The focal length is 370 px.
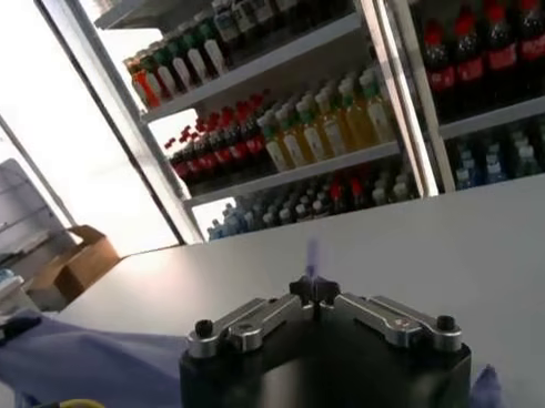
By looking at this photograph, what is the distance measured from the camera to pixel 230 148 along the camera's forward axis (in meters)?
1.302

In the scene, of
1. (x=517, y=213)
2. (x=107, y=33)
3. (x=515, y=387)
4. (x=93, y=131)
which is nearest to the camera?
(x=515, y=387)

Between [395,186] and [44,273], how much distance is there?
2795 millimetres

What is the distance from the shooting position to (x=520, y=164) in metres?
0.937

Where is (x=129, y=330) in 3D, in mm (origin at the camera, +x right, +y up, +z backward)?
(-229, -204, -608)

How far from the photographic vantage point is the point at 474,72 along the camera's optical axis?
2.926ft

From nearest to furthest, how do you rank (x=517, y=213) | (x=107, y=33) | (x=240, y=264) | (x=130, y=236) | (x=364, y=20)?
(x=517, y=213)
(x=240, y=264)
(x=364, y=20)
(x=107, y=33)
(x=130, y=236)

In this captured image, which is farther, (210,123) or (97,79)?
(97,79)

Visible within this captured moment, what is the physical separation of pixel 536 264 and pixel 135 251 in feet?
9.636

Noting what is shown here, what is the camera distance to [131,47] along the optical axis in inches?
80.99

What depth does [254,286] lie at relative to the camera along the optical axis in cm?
54.9

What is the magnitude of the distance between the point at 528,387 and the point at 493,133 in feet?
3.406

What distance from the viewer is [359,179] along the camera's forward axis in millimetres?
1229

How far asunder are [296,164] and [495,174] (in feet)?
1.961

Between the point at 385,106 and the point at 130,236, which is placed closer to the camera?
the point at 385,106

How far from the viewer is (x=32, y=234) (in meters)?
3.070

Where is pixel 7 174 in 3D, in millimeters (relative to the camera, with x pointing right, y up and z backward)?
(-2022, 224, -2983)

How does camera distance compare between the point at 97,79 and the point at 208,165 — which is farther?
the point at 97,79

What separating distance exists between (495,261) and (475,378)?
0.145 m

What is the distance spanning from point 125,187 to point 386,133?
2063 millimetres

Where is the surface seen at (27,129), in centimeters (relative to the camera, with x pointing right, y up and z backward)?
(-171.6, 52.6, -273.1)

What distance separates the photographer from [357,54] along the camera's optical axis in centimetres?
128.6

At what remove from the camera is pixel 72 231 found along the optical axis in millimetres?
3038
